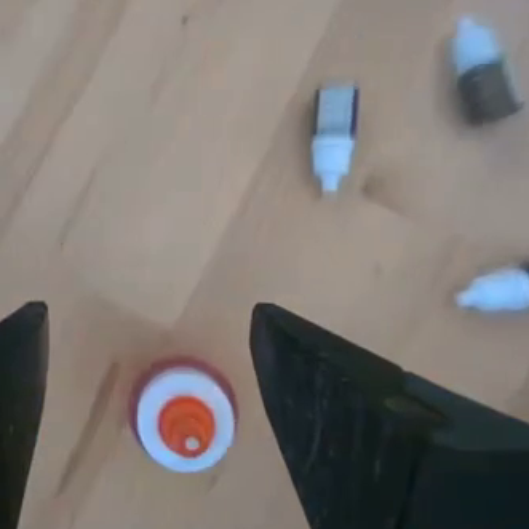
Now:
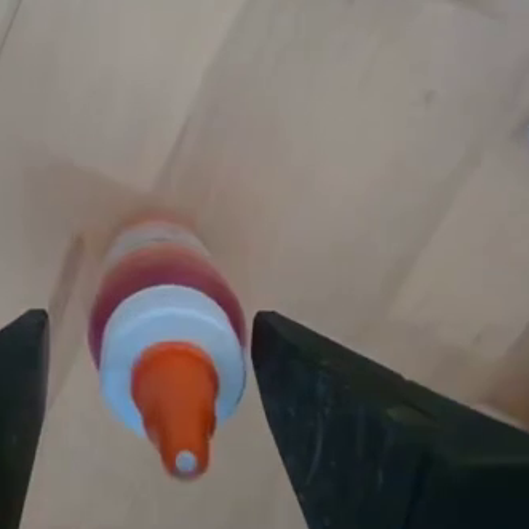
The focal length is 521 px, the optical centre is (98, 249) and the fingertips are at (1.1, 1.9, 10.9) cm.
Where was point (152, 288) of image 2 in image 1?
[170, 369]
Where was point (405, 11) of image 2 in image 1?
[354, 214]
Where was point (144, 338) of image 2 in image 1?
[166, 394]
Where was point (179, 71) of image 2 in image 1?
[195, 246]
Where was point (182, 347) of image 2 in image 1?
[191, 398]
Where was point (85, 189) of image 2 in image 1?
[123, 325]
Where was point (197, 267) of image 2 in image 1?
[202, 363]
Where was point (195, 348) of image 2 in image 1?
[200, 400]
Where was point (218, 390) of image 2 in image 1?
[214, 425]
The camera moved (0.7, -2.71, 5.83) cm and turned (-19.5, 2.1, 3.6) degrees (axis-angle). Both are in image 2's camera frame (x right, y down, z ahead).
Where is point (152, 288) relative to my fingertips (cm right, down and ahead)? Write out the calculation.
Match in image 1: (170, 369)
Lens distortion: small
Without the rotation = (170, 369) rotated by (19.5, -2.1, -3.6) degrees = (151, 185)
Shift in y = 185 - 288 = -103 px
Pixels from centre = 185 - 249 = -64 px
Depth = (focal length × move down - pixels from centre × move ahead) / shift = (521 × (-2.71) - (-64) × 5.83) / (-103) = (-1411.91 - (-373.12)) / (-103) = -1038.79 / (-103) = 10.1 cm
Right of the camera = (x - centre x) × depth / focal length = (152 - 98) × 10.1 / 521 = 1.0 cm
Down from the camera = (y - centre y) × depth / focal length = (288 - 249) × 10.1 / 521 = 0.8 cm
Offset = (right, down, depth) - fingertips = (1.0, 0.8, 10.1) - (1.1, 1.9, 10.9) = (-0.1, -1.1, -0.8) cm
Would closing now pinch that exact spot? maybe
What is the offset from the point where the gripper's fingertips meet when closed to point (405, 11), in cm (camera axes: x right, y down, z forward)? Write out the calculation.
Match in image 1: (354, 214)
Lens distortion: small
Without the rotation = (354, 214) rotated by (19.5, -2.1, -3.6) degrees = (344, 9)
Shift in x = 344 - 405 = -61 px
Pixels from centre = 344 - 98 = 246 px
Depth = (focal length × move right - pixels from centre × move ahead) / shift = (521 × 0.7 - 246 × 5.83) / (-61) = (364.7 - 1434.18) / (-61) = -1069.48 / (-61) = 17.5 cm
Right of the camera ≈ 10.5 cm
Down from the camera ≈ -8.1 cm
Offset = (right, down, depth) - fingertips = (10.5, -8.1, 17.5) - (1.1, 1.9, 10.9) = (9.4, -10.0, 6.6) cm
Would closing now pinch that exact spot? no
